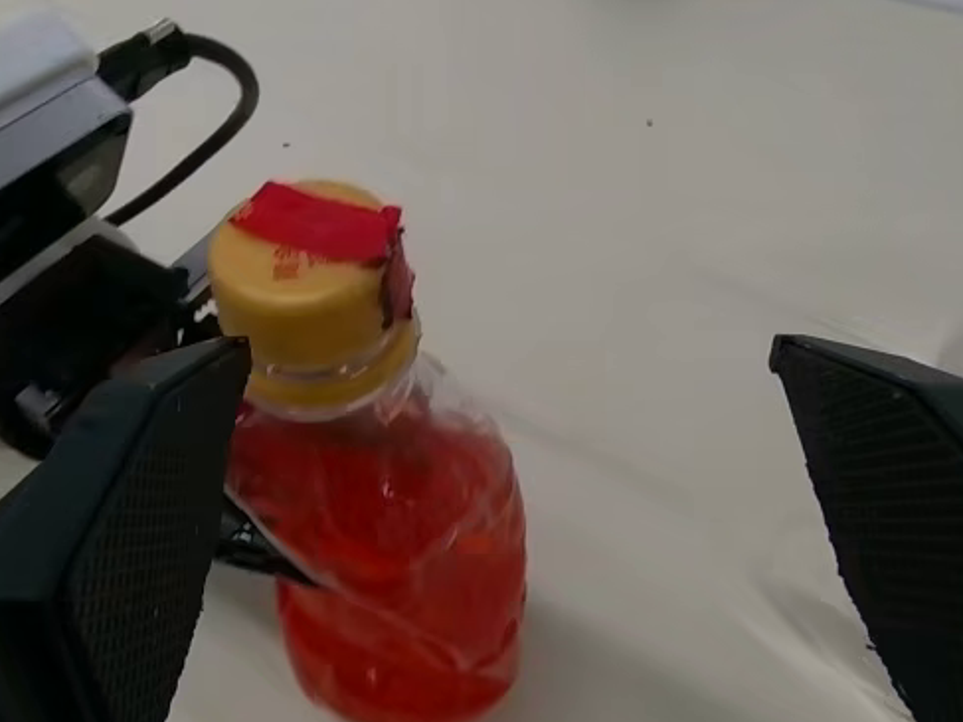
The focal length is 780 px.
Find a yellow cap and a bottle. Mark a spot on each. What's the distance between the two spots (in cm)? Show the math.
Yellow cap: pixel (307, 309), depth: about 11.6 cm
Bottle: pixel (372, 471), depth: about 14.3 cm
Offset across the image: about 3.2 cm
Depth offset = 14.3 - 11.6 = 2.7 cm
Total distance = sqrt(offset across the image^2 + depth offset^2) = sqrt(3.2^2 + 2.7^2) = 4.2 cm
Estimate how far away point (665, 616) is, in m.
0.26
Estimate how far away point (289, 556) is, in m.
0.15
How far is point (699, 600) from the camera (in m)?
0.26
